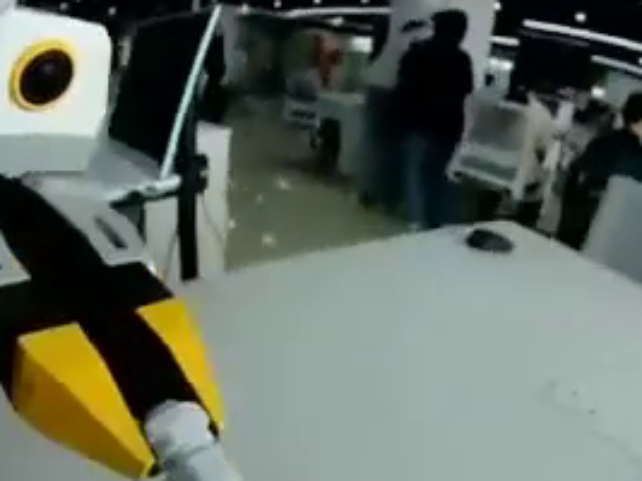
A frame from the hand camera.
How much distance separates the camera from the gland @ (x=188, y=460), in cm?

11.0 centimeters

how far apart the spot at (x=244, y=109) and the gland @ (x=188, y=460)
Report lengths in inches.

208.8 inches

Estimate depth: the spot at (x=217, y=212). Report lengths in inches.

85.8 inches

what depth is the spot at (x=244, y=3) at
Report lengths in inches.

206.9 inches

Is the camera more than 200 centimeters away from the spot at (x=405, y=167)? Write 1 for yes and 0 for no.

1

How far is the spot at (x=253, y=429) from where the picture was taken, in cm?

43.9 centimeters

